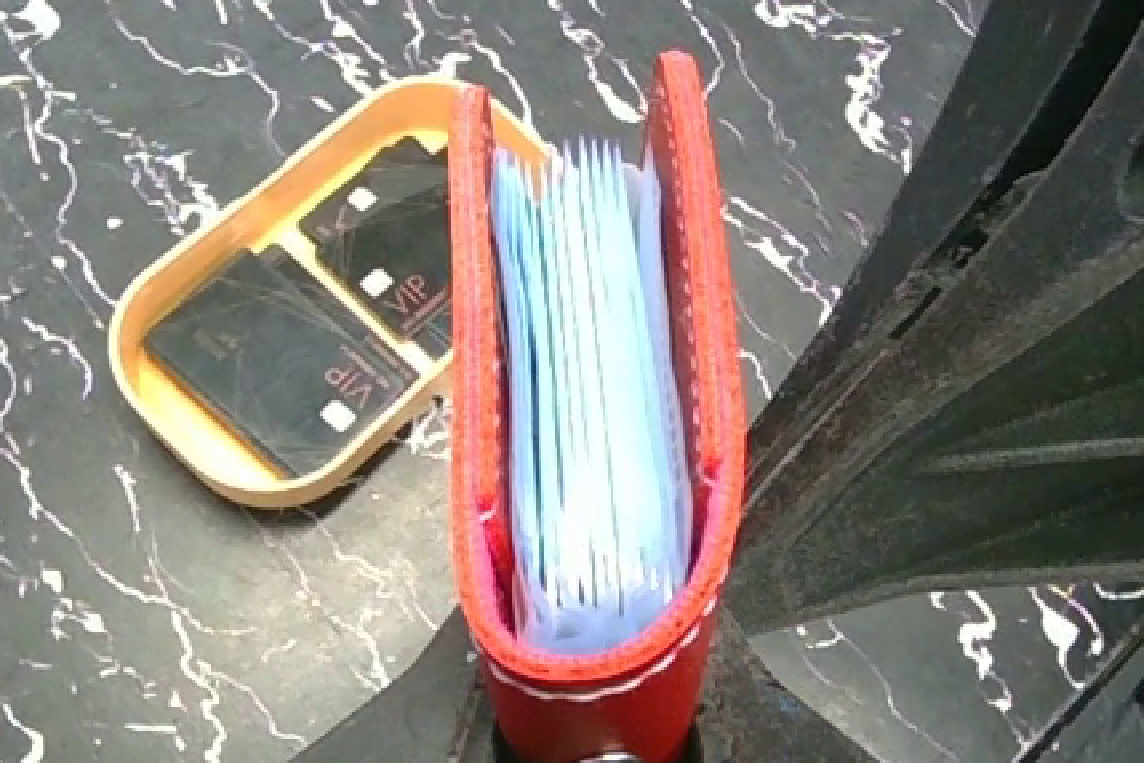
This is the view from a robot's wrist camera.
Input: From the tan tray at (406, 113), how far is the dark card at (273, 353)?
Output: 4.8 in.
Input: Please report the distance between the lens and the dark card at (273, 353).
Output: 17.7 in.
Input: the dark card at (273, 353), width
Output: 3.2 in.
